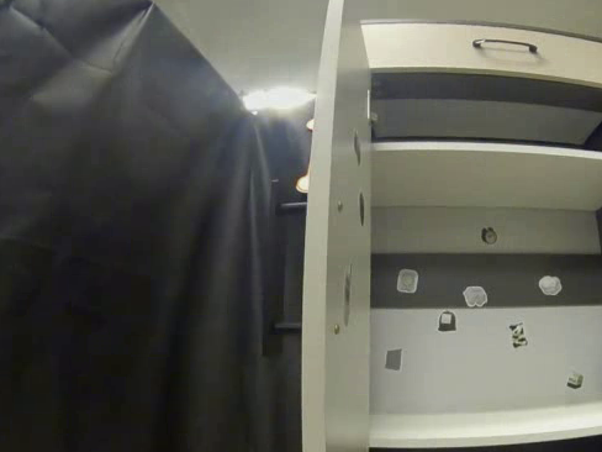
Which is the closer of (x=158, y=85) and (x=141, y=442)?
(x=141, y=442)

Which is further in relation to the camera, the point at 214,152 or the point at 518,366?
the point at 214,152

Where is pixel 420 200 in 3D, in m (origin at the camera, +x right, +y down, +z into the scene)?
(0.238, -0.063, 0.774)

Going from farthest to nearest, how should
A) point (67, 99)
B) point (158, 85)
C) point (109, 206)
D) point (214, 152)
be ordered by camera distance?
point (214, 152) > point (158, 85) > point (109, 206) > point (67, 99)

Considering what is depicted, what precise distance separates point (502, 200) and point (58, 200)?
81.7cm

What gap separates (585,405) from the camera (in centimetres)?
48.4

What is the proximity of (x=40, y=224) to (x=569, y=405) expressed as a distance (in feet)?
3.081

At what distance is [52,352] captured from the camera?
0.493 m

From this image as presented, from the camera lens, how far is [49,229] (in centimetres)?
53.0

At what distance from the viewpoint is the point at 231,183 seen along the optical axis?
116.8cm

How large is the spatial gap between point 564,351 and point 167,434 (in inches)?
34.58

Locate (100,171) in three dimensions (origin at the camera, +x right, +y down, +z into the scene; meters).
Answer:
(-0.370, -0.127, 0.656)

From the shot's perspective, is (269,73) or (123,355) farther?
(269,73)

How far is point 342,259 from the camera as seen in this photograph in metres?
0.284

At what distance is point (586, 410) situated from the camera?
1.453ft

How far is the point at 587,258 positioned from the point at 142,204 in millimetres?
945

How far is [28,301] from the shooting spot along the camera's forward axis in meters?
0.469

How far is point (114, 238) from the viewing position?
685mm

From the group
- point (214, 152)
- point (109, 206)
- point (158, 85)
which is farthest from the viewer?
point (214, 152)

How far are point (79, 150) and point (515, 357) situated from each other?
92.5 centimetres

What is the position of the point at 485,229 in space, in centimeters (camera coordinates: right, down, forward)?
(37.9, -0.2, 75.4)

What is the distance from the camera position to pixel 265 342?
1.028 meters

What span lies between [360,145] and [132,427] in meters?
0.696
